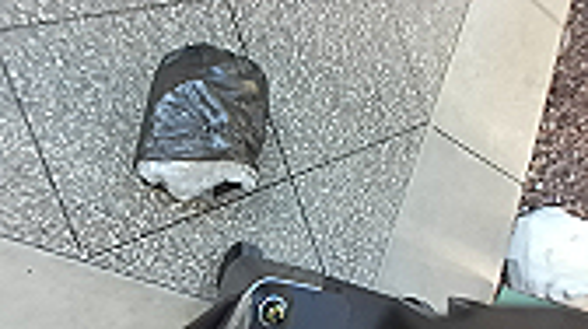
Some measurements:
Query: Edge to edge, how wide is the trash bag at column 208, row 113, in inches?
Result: About 10.2 inches.
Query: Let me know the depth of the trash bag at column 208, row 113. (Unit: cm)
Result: Close to 69.8 centimeters.
